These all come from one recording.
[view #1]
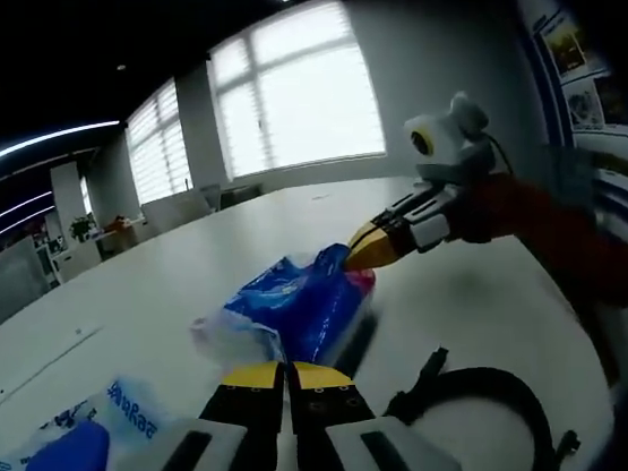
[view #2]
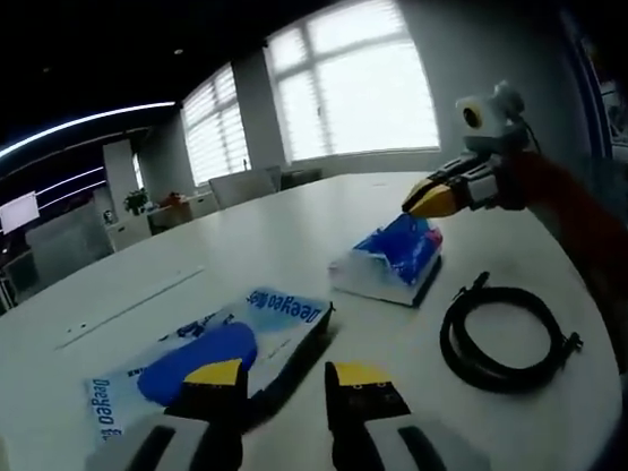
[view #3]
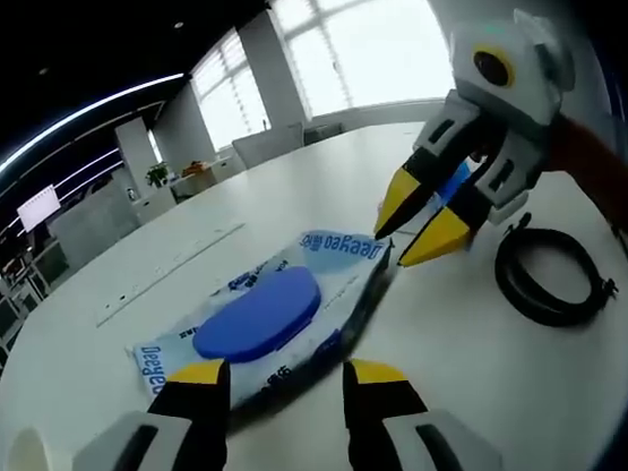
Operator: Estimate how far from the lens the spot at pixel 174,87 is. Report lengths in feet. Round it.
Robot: 13 feet from the camera.
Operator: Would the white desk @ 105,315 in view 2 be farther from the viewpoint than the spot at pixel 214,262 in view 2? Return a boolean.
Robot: false
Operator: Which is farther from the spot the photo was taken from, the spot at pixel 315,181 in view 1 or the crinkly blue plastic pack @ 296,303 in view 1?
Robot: The spot at pixel 315,181 in view 1 is further away.
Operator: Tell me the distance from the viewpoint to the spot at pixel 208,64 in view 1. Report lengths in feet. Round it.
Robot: Maybe 7 feet.
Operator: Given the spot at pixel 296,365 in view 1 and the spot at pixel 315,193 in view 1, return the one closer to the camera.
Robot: The spot at pixel 296,365 in view 1.
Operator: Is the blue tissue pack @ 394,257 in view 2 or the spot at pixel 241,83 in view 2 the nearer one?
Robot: That's the blue tissue pack @ 394,257 in view 2.
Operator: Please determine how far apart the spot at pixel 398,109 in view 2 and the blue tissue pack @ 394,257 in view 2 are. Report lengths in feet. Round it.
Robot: Around 7 feet.
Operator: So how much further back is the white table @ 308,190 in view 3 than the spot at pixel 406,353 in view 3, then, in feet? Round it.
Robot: The white table @ 308,190 in view 3 is farther by 1 foot.
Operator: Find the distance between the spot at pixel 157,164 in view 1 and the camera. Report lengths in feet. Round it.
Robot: Around 10 feet.
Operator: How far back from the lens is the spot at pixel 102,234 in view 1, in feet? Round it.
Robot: The spot at pixel 102,234 in view 1 sits about 7 feet away.
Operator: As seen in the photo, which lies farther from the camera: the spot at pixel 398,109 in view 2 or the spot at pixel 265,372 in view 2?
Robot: The spot at pixel 398,109 in view 2 is the farther one.
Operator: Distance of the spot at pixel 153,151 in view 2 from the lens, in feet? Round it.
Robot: Approximately 16 feet.
